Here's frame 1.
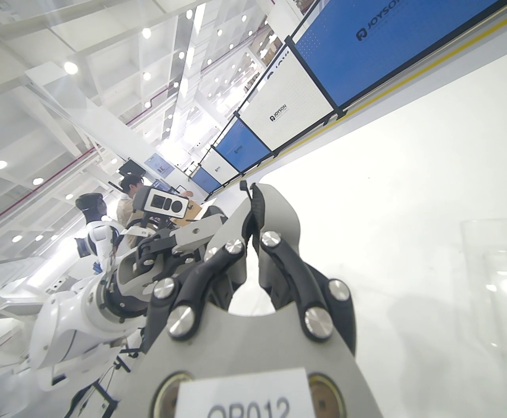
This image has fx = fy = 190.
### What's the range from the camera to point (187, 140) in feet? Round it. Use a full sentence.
Relative to the camera, point (187, 140) sits at a depth of 23 feet.

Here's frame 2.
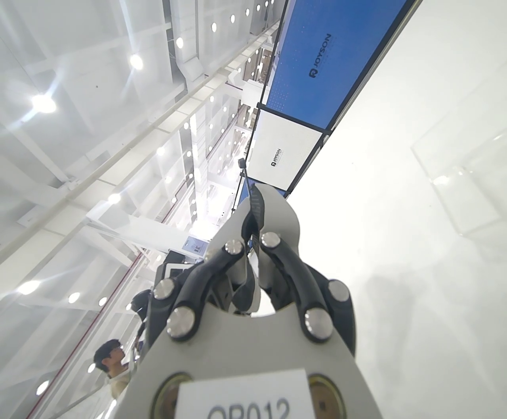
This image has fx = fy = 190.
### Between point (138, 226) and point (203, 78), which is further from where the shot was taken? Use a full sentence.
When point (203, 78) and point (138, 226) are compared by camera distance, the farther is point (203, 78).

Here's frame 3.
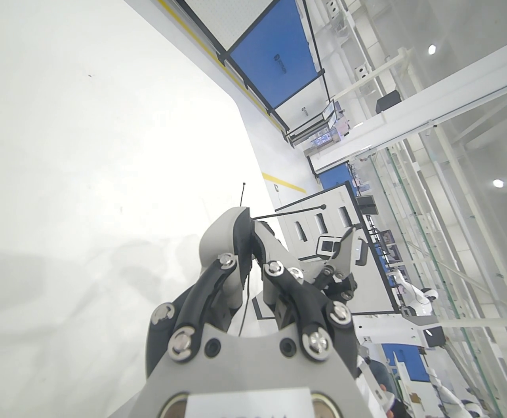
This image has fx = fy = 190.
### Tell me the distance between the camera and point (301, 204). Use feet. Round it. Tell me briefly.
Point (301, 204) has a depth from the camera of 3 feet.

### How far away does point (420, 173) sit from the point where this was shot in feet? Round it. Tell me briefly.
The distance from the camera to point (420, 173) is 12 feet.

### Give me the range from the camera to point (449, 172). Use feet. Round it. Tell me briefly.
The camera is separated from point (449, 172) by 11 feet.

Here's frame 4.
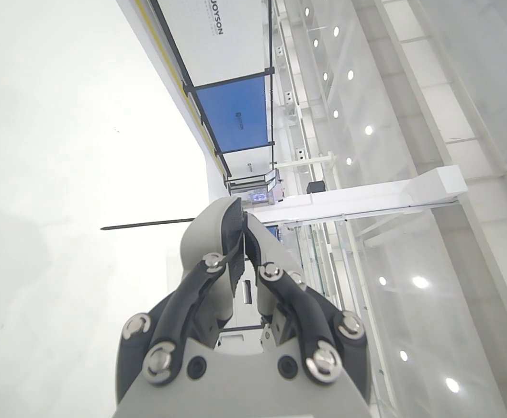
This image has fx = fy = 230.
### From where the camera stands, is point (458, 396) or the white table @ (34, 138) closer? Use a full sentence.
In this photo, of point (458, 396) and the white table @ (34, 138), the one closer to the camera is the white table @ (34, 138).

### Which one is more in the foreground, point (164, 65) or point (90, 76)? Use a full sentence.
Between point (164, 65) and point (90, 76), the lens is nearest to point (90, 76).

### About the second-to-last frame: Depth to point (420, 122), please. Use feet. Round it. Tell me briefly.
Along the camera's viewing axis, point (420, 122) is 9 feet out.

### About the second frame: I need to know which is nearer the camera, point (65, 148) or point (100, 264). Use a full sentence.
Of point (65, 148) and point (100, 264), the lower depth value goes to point (65, 148).

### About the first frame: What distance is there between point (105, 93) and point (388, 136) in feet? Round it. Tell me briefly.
From point (105, 93) to point (388, 136) it is 25 feet.

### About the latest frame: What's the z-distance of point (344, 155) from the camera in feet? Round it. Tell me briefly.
The distance from the camera to point (344, 155) is 16 feet.

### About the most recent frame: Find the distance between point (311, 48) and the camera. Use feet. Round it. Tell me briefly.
The z-distance from the camera to point (311, 48) is 19 feet.

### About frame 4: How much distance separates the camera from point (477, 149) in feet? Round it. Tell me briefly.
The camera sees point (477, 149) at a depth of 9 feet.

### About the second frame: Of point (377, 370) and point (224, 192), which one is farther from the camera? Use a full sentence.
Of point (224, 192) and point (377, 370), the one sitting further away is point (224, 192).

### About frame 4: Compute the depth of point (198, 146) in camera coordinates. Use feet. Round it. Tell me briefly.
Point (198, 146) is at a depth of 2 feet.

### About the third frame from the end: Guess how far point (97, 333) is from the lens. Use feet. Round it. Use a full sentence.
Relative to the camera, point (97, 333) sits at a depth of 20 feet.

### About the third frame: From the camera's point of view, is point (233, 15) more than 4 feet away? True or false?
True.

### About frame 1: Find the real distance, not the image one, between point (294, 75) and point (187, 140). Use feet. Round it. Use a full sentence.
Measured point to point, point (294, 75) and point (187, 140) are 19 feet apart.

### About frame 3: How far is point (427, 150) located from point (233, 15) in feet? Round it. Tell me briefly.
From point (427, 150) to point (233, 15) it is 13 feet.

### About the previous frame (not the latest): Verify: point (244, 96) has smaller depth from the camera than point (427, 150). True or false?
True.

